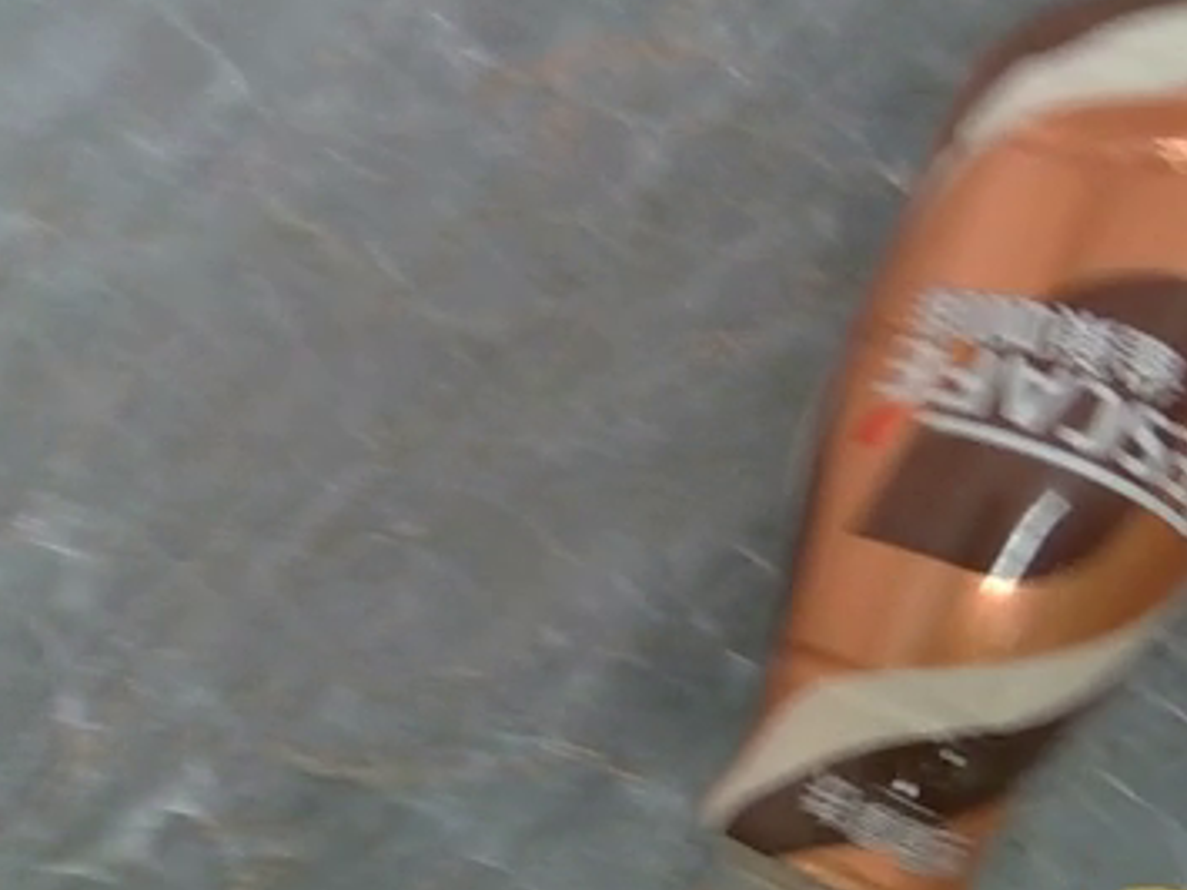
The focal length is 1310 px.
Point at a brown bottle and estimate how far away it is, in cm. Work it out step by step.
Location: (1081, 319)
Edges: (816, 468), (1165, 620)
Apparent size = √((1165 - 816)² + (620 - 468)²) = 381 px
Real size ≈ 4.9 cm
Distance = focal length × real size / apparent size = 1310 × 4.9 / 381 = 16.8 cm
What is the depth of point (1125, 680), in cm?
20.3
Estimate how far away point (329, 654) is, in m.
0.245
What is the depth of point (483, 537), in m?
0.246
